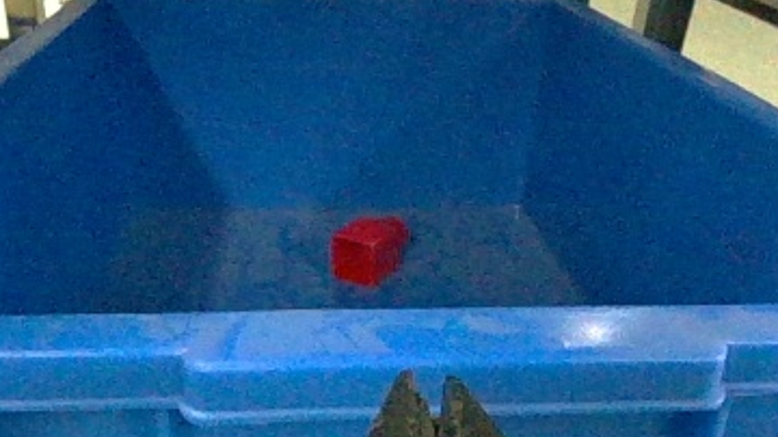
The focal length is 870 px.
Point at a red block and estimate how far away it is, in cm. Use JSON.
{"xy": [368, 247], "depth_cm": 56.0}
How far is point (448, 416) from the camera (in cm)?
8.9
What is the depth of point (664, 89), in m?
0.454
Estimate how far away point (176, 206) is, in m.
0.677
